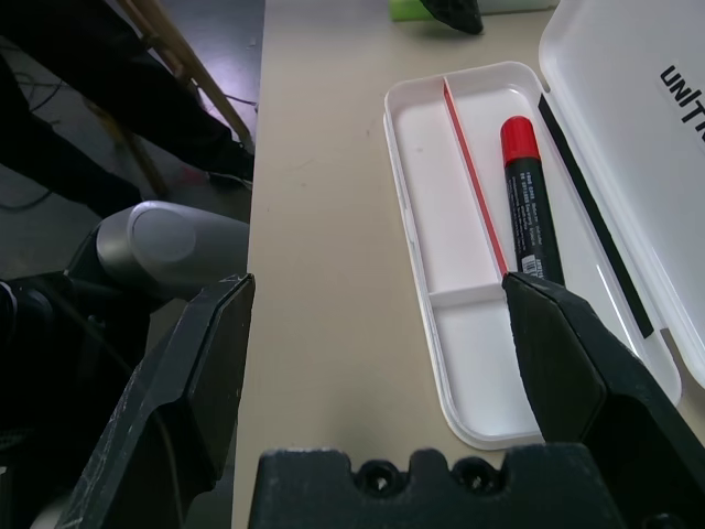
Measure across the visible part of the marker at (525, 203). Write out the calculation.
Actual span ≈ 1.7 cm
Edge pixels: (510, 206), (547, 199)
Apparent span = sqrt((547 - 510)^2 + (206 - 199)^2) = 38 px
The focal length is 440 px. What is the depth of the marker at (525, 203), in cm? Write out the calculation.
Depth = focal length * actual span / apparent span = 440 * 1.7 / 38 = 19.7 cm
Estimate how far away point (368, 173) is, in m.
0.24
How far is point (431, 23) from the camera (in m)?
0.30
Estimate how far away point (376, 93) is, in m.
0.27
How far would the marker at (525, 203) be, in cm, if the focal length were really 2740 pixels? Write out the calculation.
Depth = focal length * actual span / apparent span = 2740 * 1.7 / 38 = 122.6 cm
